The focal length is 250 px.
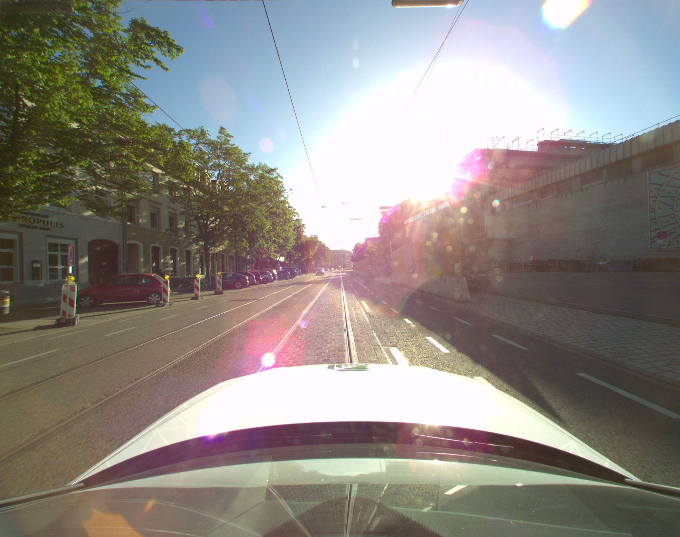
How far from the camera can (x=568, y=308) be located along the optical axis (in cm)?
766

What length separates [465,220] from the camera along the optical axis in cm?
4481

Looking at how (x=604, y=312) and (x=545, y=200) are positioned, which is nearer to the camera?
(x=604, y=312)

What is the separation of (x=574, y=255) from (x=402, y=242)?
45235 mm

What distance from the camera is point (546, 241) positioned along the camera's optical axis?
99.7 feet

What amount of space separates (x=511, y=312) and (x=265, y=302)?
9.54 meters

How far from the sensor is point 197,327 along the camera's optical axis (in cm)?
685

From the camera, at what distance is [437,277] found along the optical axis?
517 inches

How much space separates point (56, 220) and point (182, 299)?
7358 millimetres

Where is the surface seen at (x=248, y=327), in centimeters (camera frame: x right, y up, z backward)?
(-256, -158, -672)

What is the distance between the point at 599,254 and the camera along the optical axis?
82.2ft

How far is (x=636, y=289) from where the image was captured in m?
9.78

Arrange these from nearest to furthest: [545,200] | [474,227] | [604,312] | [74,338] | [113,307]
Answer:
[74,338] < [604,312] < [113,307] < [545,200] < [474,227]

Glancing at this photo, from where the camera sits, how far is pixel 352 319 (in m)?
7.33

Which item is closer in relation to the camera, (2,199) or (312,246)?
(2,199)

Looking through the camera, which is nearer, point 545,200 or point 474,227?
point 545,200

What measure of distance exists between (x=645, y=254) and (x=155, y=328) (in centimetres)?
3436

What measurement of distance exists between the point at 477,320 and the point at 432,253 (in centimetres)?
711

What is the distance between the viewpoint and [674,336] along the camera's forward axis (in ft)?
15.5

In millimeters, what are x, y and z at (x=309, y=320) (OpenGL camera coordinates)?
(-1048, -1552, -7506)

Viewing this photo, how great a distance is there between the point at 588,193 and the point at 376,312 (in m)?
30.7

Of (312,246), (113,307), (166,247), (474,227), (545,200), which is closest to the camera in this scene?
(113,307)

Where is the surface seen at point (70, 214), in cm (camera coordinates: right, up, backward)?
(-1513, 288, -1406)
